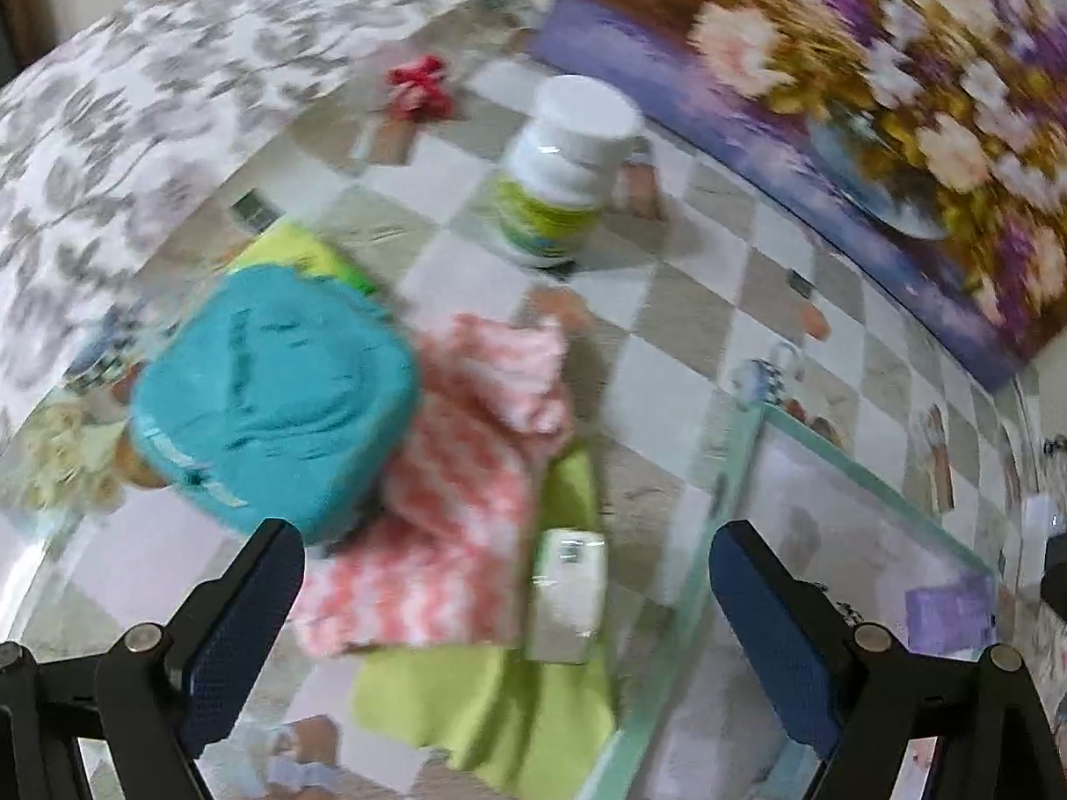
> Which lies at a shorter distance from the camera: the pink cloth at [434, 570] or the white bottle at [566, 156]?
pink cloth
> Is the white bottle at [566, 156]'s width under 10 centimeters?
yes
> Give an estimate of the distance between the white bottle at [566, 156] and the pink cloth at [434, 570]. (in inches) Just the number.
7.3
